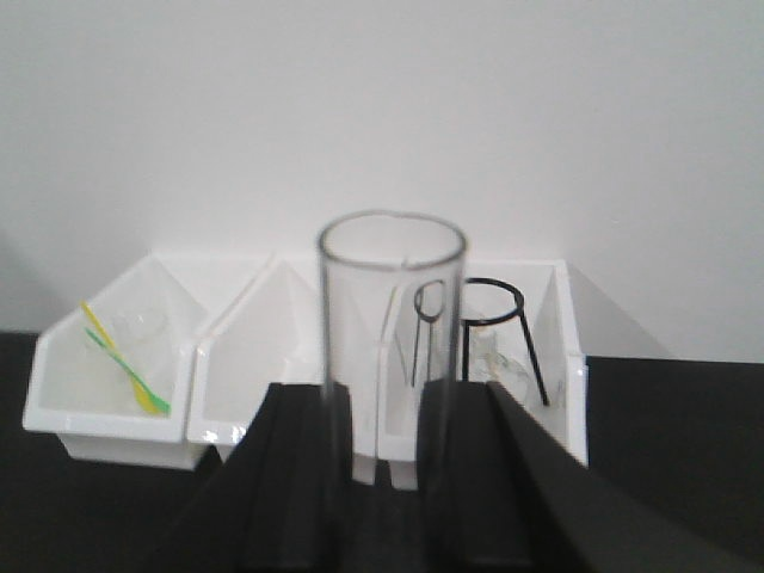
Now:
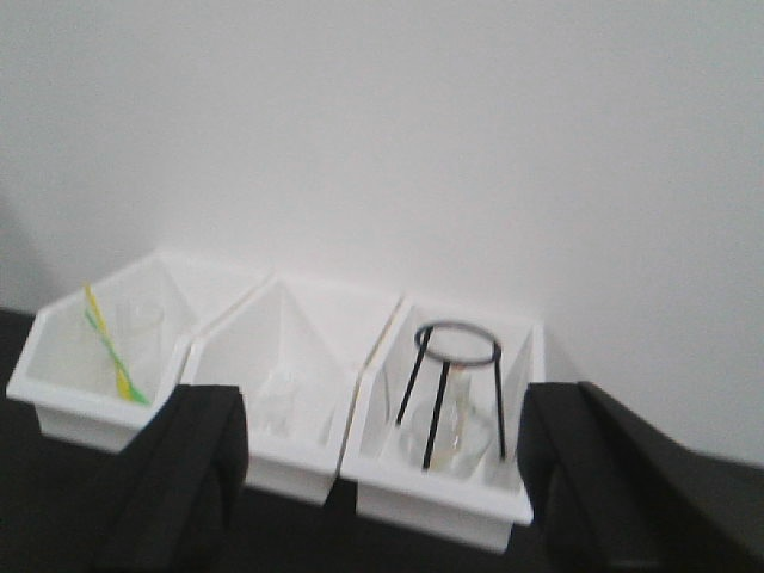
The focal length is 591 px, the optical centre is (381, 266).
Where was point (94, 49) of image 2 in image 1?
[41, 51]
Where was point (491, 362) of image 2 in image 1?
[514, 314]
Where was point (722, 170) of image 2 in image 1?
[739, 59]
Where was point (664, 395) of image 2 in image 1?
[705, 313]
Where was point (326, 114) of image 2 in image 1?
[296, 75]
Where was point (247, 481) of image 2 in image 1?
hidden
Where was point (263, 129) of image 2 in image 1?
[233, 104]
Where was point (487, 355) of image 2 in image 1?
[509, 309]
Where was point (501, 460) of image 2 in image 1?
[545, 406]
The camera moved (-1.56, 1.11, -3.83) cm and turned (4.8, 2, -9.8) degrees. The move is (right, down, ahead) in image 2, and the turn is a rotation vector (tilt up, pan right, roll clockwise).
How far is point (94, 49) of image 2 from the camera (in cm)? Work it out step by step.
In image 1: (41, 51)
Lens distortion: small
Without the rotation = (41, 51) rotated by (-4.8, -2, 9.8) degrees = (61, 47)
Shift in x = 61 - 94 = -33 px
Pixels from centre = 61 - 381 = -320 px
Depth = (focal length * move right - pixels from centre * move ahead) / shift = (591 * (-1.56) - (-320) * (-3.83)) / (-33) = (-921.96 - 1225.6) / (-33) = -2147.56 / (-33) = 65.1 cm
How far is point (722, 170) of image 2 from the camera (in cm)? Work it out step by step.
In image 1: (739, 59)
Lens distortion: small
Without the rotation = (739, 59) rotated by (-4.8, -2, 9.8) degrees = (729, 175)
Shift in x = 729 - 722 = 7 px, too small to triangulate
Depth by eye ~ 55.8 cm
